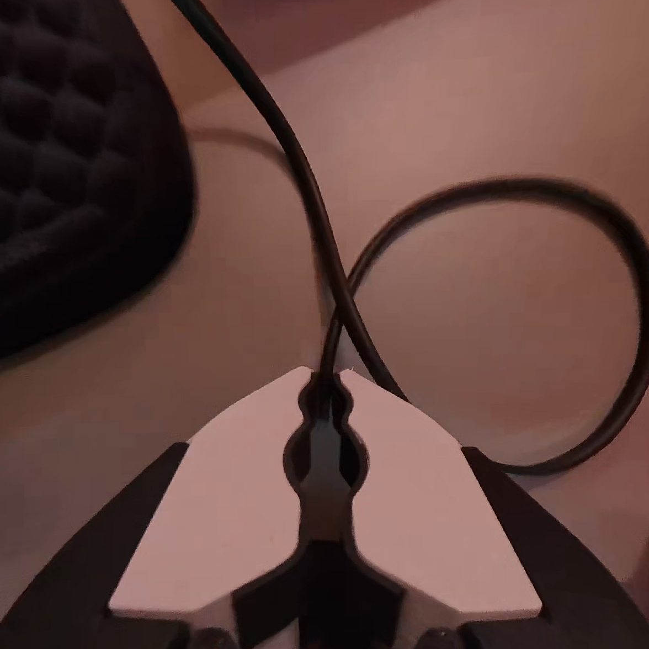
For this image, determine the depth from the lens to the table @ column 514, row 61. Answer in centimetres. 18.2 cm
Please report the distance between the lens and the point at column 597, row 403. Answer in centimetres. 15.8 cm
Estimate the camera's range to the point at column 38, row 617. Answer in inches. 2.2 in
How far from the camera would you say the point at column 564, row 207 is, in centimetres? 17.2 cm
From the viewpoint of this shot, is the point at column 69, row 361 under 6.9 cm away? nope
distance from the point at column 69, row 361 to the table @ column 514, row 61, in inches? 7.5 in
